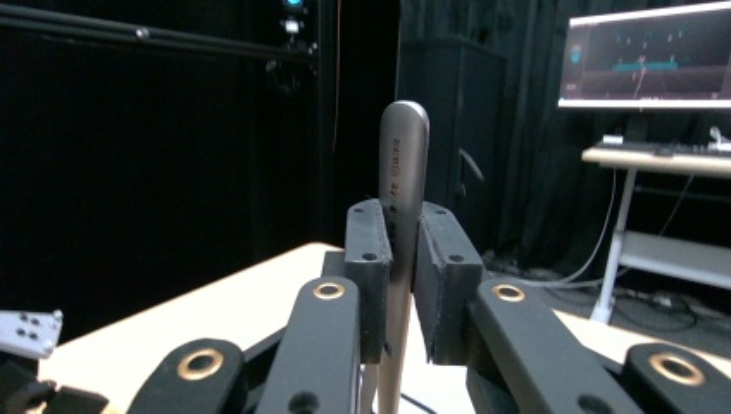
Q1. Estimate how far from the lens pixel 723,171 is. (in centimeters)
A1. 106.5 centimeters

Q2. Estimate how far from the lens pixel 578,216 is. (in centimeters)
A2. 182.1 centimeters

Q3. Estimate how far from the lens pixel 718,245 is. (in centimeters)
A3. 149.8 centimeters

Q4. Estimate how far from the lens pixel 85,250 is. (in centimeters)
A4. 104.4 centimeters

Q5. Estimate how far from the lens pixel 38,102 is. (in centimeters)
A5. 90.6 centimeters

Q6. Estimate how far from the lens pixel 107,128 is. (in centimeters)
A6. 103.3 centimeters

